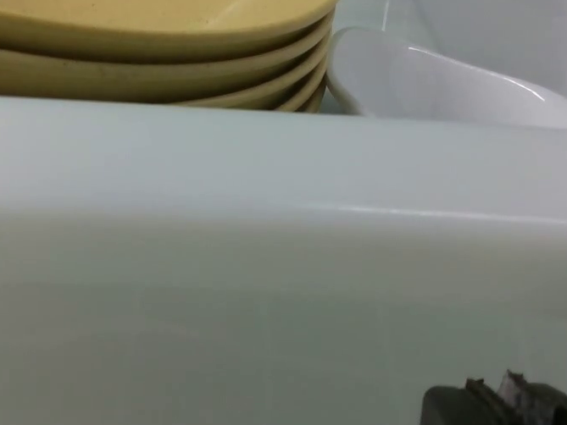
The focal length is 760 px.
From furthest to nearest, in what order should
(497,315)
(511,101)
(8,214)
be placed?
(511,101) → (497,315) → (8,214)

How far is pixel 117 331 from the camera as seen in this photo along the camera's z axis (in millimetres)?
152

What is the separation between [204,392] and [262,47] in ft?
0.316

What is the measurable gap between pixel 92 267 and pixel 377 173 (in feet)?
0.173

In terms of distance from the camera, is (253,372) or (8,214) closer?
(8,214)

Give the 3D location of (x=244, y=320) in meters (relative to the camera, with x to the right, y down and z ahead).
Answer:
(-0.008, 0.021, 0.151)

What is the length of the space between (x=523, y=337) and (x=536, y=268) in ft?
0.085

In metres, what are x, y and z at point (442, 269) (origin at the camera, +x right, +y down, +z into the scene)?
(0.028, 0.010, 0.141)

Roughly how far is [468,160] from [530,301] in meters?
0.031

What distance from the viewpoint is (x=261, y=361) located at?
16.5cm

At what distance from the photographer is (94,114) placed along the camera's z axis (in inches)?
5.30

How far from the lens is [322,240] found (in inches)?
5.15

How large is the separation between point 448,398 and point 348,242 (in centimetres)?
3.2

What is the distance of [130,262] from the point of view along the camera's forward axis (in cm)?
13.3

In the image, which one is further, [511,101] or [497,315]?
[511,101]

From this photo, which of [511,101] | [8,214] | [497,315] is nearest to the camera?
[8,214]

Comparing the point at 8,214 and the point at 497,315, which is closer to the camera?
the point at 8,214

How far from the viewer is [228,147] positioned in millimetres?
134

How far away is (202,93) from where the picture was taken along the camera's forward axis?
20.8 centimetres

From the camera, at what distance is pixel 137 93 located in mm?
195

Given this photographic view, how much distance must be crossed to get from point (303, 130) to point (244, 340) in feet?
0.153

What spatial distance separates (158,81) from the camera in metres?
0.194

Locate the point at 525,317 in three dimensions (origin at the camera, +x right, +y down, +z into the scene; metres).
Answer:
(0.047, 0.021, 0.156)
